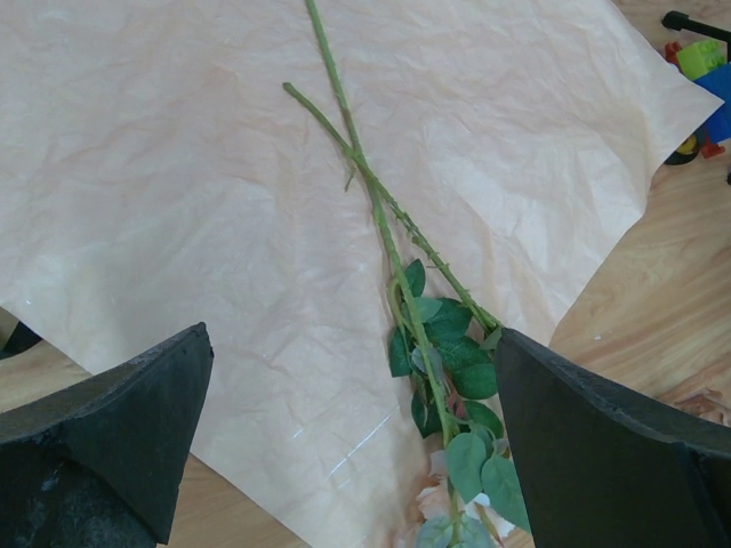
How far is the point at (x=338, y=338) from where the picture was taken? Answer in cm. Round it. About 33 cm
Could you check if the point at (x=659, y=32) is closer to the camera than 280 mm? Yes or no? No
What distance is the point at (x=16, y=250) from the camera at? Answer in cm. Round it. About 25 cm
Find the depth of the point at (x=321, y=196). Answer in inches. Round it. About 14 in
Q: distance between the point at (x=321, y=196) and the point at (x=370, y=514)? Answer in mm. About 216 mm
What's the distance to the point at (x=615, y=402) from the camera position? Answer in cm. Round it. About 9 cm
